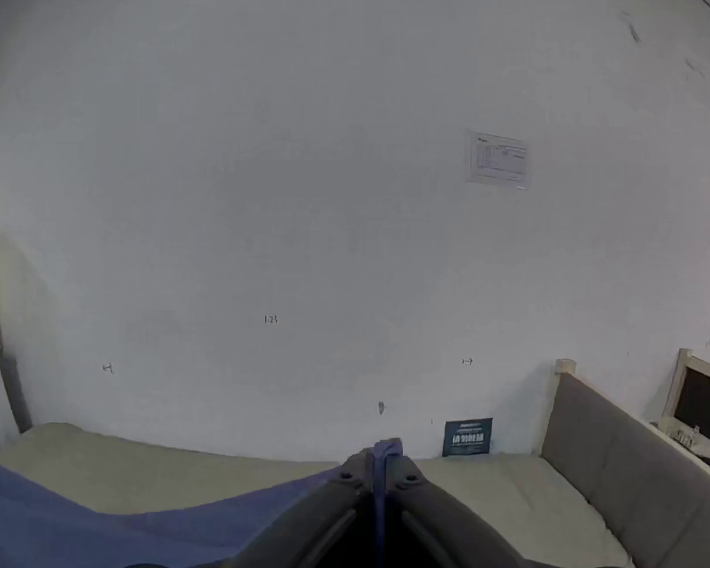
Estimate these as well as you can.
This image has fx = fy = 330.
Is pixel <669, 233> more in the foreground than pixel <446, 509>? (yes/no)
No
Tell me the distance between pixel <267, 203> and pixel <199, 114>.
37.6 cm
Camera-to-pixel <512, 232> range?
96.0 cm
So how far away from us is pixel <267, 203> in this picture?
92.8 cm
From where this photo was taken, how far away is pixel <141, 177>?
89.9 cm
